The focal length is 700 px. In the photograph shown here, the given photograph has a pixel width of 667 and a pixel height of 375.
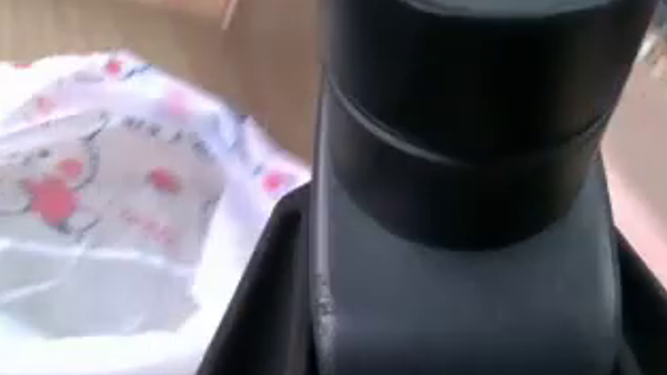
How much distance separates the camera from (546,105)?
6.1 centimetres

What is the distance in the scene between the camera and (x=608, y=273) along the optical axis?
0.081 metres

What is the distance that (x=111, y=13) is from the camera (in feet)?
2.599

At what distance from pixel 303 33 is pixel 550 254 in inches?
32.73

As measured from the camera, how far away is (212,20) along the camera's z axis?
868mm

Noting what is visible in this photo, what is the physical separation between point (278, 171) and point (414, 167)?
541 mm

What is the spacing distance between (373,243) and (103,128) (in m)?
0.536

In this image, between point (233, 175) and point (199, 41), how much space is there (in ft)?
0.896

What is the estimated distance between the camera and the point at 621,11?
0.056 meters

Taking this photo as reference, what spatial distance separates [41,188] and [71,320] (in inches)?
4.94

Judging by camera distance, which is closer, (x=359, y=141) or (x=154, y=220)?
(x=359, y=141)

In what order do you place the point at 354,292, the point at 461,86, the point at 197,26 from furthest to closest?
the point at 197,26
the point at 354,292
the point at 461,86

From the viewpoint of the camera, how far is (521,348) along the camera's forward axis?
78mm

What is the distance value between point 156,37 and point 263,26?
0.137m

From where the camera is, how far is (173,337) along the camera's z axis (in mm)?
421

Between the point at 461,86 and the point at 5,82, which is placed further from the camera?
the point at 5,82

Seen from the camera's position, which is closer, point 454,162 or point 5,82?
point 454,162

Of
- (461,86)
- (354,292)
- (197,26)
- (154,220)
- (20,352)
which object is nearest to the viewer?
(461,86)

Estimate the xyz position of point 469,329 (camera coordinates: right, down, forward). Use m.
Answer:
(0.016, 0.016, 0.078)

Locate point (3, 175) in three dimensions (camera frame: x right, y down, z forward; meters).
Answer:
(-0.243, -0.008, 0.532)

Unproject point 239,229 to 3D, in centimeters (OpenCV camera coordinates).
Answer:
(-7.7, 3.6, 59.1)

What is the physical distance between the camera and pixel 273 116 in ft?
2.553

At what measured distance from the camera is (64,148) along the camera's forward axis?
0.572 metres
